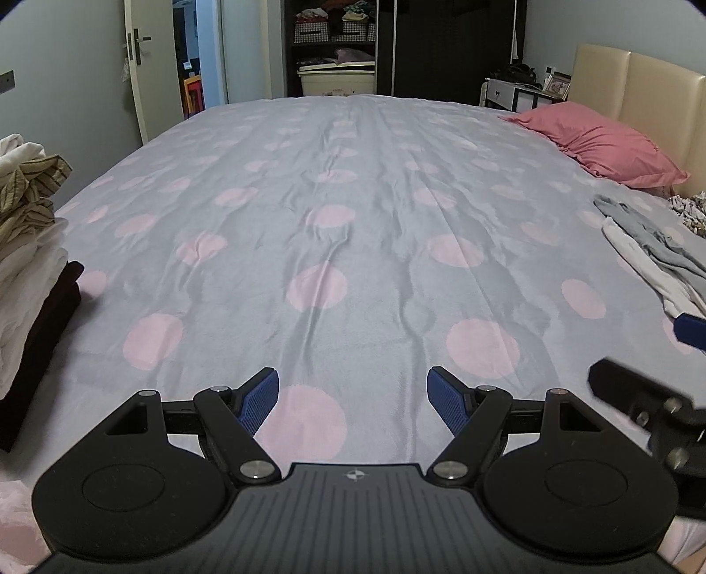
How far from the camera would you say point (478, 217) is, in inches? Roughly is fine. Approximately 19 inches.
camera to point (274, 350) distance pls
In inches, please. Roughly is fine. Maybe 11 inches.
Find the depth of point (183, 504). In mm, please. 43 millimeters.
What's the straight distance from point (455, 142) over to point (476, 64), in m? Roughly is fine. I get 1.85 meters.
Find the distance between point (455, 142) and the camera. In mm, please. 808 millimeters.
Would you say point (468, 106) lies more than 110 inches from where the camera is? No
